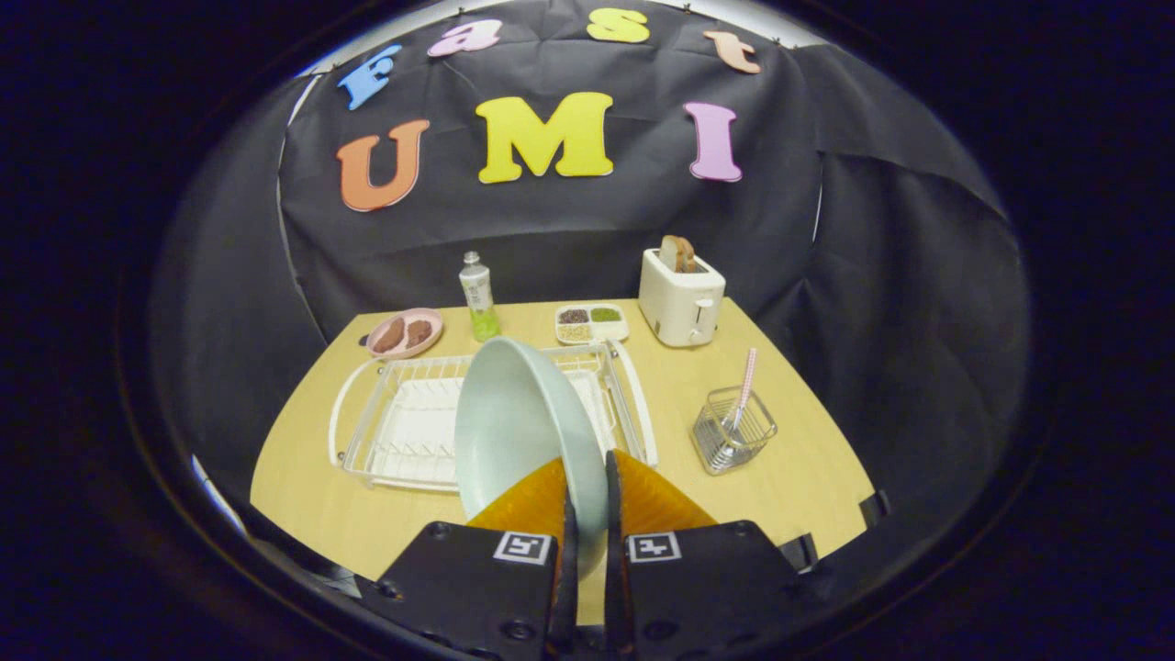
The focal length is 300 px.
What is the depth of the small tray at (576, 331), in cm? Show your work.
Actual span: about 16.8 cm
Edges: (554, 326), (626, 320)
Apparent span = sqrt((626 - 554)^2 + (326 - 320)^2) = 72 px
Distance = focal length * actual span / apparent span = 300 * 16.8 / 72 = 70.0 cm
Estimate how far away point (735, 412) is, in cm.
37.4
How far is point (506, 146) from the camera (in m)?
0.562
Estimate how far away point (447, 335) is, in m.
0.650
